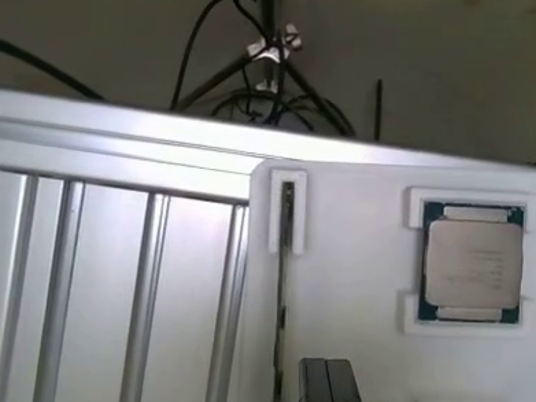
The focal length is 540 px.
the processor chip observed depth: 23.4 cm
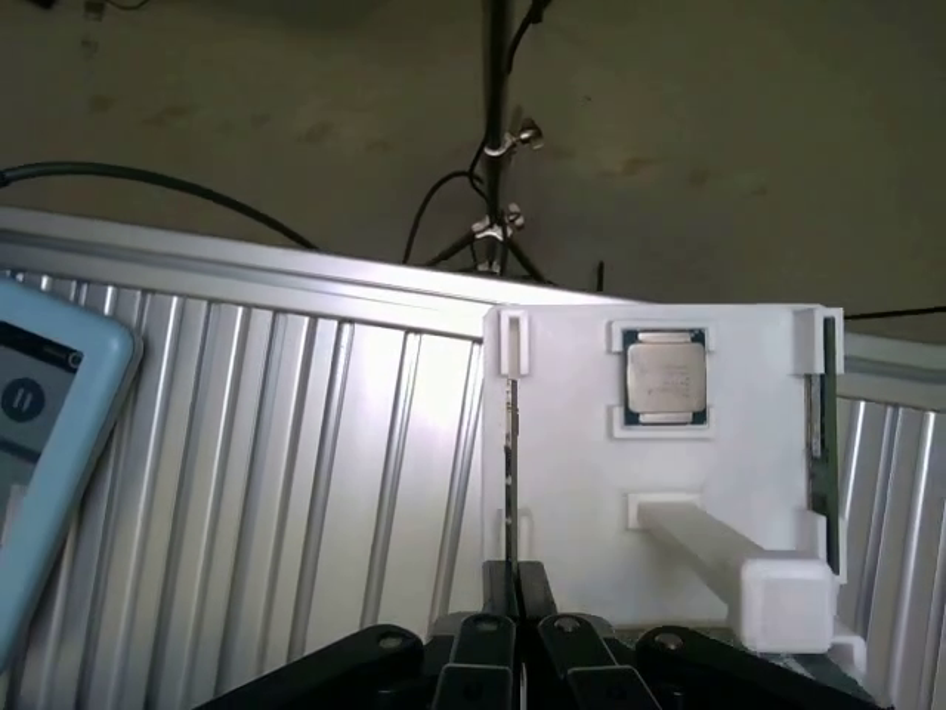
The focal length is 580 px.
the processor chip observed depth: 31.4 cm
